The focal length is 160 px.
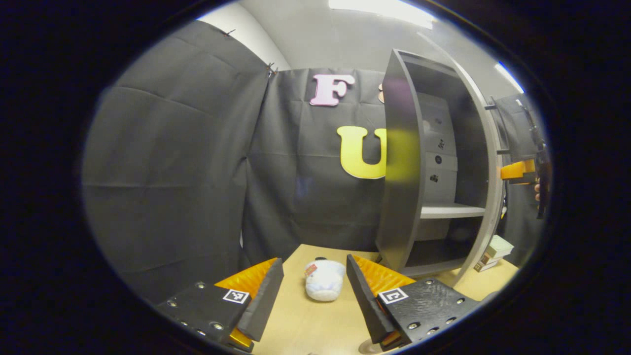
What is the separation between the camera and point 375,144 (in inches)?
31.18

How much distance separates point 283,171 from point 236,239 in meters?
0.525

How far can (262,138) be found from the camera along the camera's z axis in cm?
88.9

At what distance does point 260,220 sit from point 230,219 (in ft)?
0.615

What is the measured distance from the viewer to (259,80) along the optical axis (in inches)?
35.23

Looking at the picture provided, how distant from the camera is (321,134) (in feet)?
2.808

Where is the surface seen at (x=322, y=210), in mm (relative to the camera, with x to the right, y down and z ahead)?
(45, 193, 816)

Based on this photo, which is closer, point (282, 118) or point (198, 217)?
point (198, 217)

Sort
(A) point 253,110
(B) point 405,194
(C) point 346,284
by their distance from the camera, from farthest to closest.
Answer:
(A) point 253,110 → (C) point 346,284 → (B) point 405,194

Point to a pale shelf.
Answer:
(451, 211)

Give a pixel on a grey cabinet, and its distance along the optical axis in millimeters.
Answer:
[399, 197], 440 millimeters

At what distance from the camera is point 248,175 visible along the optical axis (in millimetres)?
877

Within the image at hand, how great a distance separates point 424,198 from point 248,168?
0.948m

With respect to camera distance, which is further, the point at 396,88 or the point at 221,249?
the point at 221,249

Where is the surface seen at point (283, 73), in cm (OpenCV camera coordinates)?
(-24.6, -94.6, 97.3)

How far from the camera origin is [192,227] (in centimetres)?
51.0

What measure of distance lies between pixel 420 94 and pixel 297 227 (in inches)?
42.80

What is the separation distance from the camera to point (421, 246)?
0.469 m

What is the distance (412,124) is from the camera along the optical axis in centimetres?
34.3
